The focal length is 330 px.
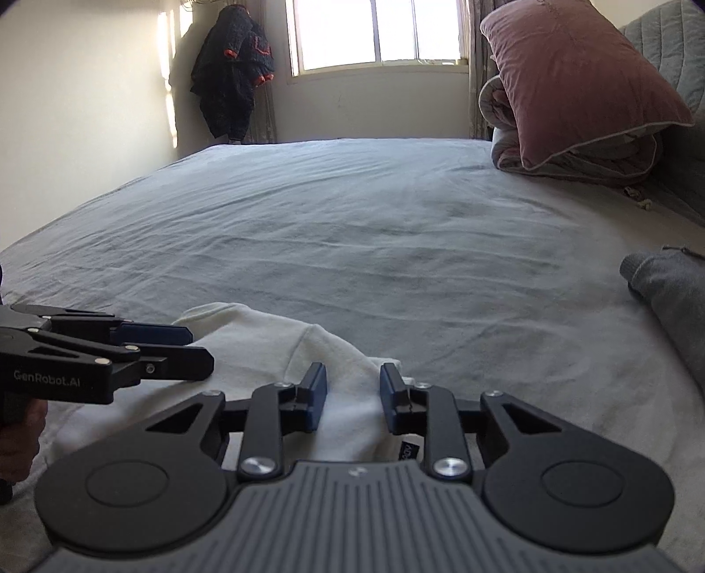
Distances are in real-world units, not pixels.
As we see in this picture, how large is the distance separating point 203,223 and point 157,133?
6.875 feet

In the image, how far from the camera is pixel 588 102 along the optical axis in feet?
1.38

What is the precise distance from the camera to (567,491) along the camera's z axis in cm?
4.1

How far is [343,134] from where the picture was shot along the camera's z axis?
242.4cm

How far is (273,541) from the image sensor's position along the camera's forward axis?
0.04m

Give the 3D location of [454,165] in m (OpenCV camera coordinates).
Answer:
(0.254, -0.322, 0.767)

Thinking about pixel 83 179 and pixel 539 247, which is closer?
pixel 539 247

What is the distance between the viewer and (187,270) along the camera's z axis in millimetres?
374

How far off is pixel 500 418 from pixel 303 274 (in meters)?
0.29

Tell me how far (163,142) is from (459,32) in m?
2.40

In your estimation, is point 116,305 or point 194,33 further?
point 194,33

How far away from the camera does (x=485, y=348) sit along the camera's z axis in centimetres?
22.3

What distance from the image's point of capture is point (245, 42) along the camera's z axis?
6.255ft

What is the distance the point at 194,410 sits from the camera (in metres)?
0.08

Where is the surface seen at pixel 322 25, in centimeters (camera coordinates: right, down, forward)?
(-27.2, -223.1, 205.6)

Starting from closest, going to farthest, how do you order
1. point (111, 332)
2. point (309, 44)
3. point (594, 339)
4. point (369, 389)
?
1. point (369, 389)
2. point (111, 332)
3. point (594, 339)
4. point (309, 44)

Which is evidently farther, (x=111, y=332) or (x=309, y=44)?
(x=309, y=44)

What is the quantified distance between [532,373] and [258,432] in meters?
0.20

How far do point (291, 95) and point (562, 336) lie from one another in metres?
2.82

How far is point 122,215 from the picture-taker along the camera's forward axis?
691 mm

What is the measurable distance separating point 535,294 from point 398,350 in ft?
0.49

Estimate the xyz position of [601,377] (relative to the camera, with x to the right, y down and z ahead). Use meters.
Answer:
(0.178, 0.061, 0.182)

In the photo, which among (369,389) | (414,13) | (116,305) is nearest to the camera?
(369,389)
